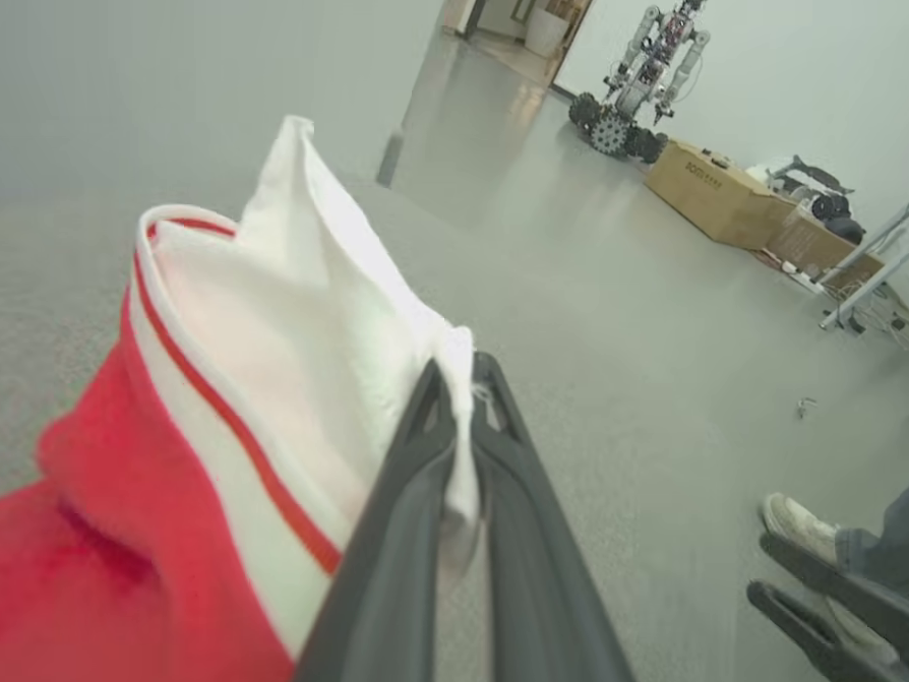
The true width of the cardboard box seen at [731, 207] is 0.30 m.
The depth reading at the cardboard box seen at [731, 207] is 2.12 m.
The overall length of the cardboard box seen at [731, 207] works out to 0.64 m.
